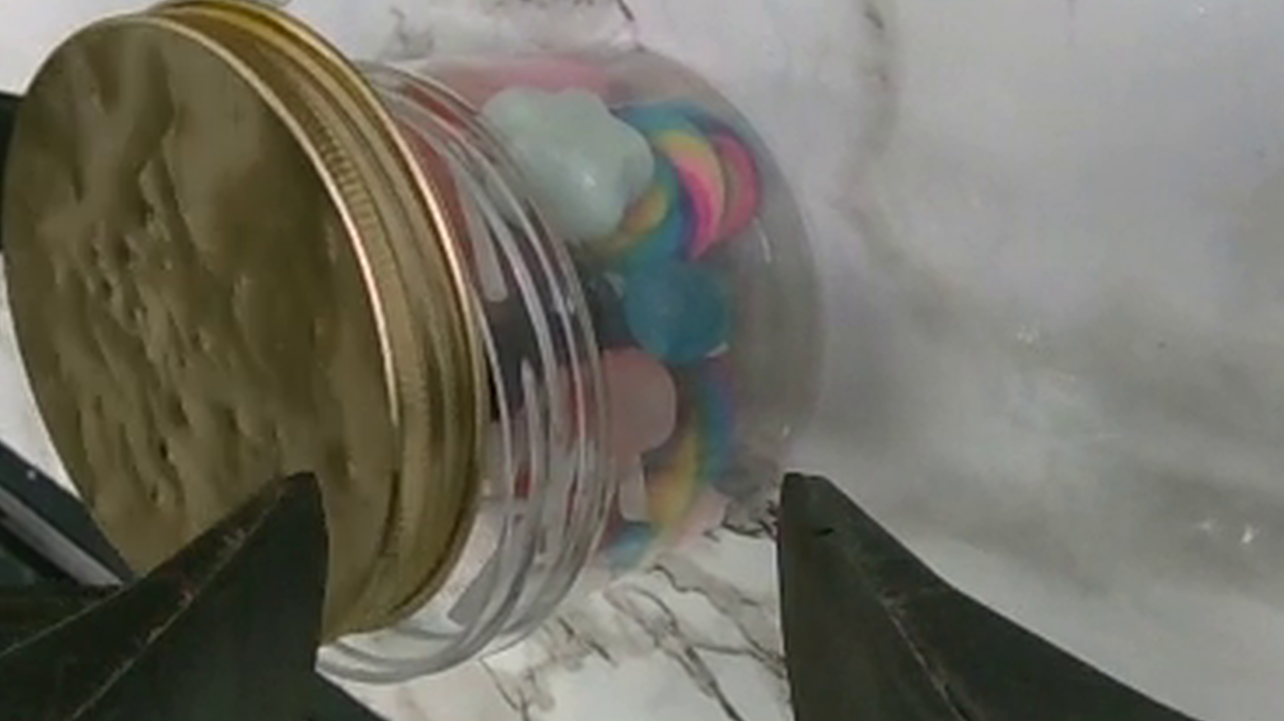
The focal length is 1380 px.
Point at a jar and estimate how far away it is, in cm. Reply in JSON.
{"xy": [498, 292], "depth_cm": 15.3}
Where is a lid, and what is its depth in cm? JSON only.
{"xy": [232, 271], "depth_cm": 15.8}
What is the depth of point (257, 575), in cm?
12.1
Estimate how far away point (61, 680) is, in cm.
9.2
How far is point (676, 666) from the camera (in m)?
0.23
